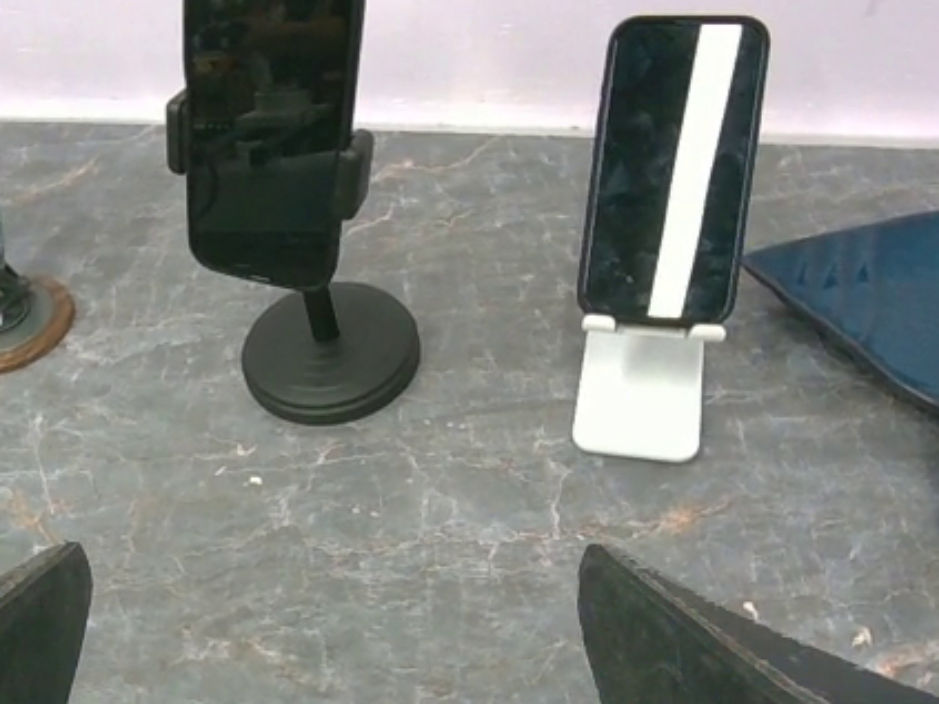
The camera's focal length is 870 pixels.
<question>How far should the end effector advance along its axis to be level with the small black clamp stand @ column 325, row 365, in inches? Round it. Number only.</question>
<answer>12</answer>
